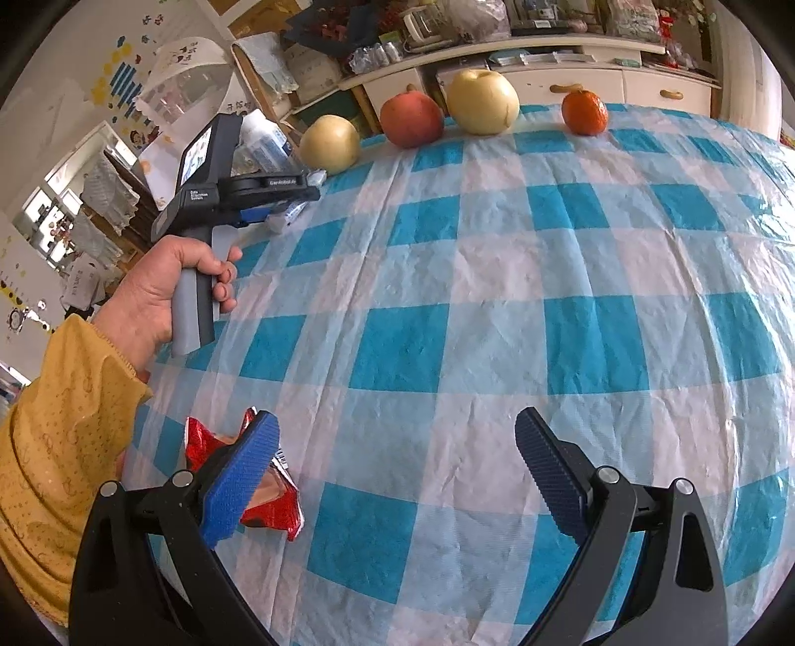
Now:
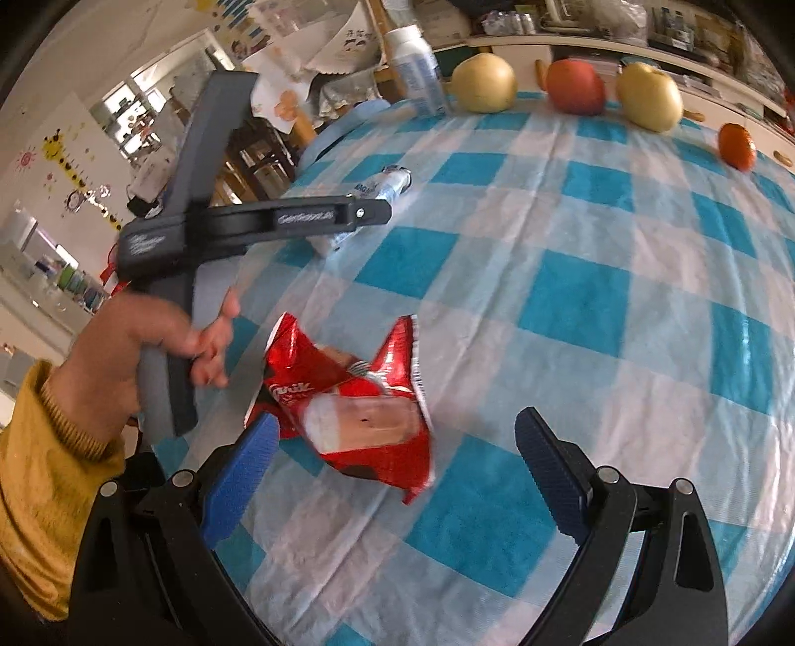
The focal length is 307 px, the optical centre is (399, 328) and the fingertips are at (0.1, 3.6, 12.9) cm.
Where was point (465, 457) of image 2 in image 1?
[328, 499]
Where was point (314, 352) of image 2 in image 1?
[216, 442]
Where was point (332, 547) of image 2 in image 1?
[266, 583]
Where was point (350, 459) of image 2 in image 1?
[249, 515]
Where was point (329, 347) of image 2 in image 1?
[226, 435]
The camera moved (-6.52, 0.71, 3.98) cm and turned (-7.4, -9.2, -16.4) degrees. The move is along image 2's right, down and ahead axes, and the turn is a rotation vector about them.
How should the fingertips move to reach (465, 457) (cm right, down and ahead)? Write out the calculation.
Match in image 1: (328, 499)
Lens distortion: too large to triangulate
Depth ~ 12.2 cm
Right of the camera ~ 2.8 cm
Down from the camera ~ 5.5 cm
Offset = (right, down, depth) - fingertips = (2.8, 5.5, 12.2) - (0.1, 3.6, 12.9) = (2.7, 1.9, -0.7) cm
Between the fingers? maybe
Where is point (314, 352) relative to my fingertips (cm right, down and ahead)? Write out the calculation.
Match in image 1: (216, 442)
Lens distortion: too large to triangulate
Depth ~ 15.8 cm
Right of the camera = (x - centre x) * depth / focal length = (314 - 399) * 15.8 / 307 = -4.4 cm
Down from the camera = (y - centre y) * depth / focal length = (352 - 328) * 15.8 / 307 = 1.2 cm
Offset = (right, down, depth) - fingertips = (-4.4, 1.2, 15.8) - (0.1, 3.6, 12.9) = (-4.5, -2.4, 2.9) cm
Between the fingers? no
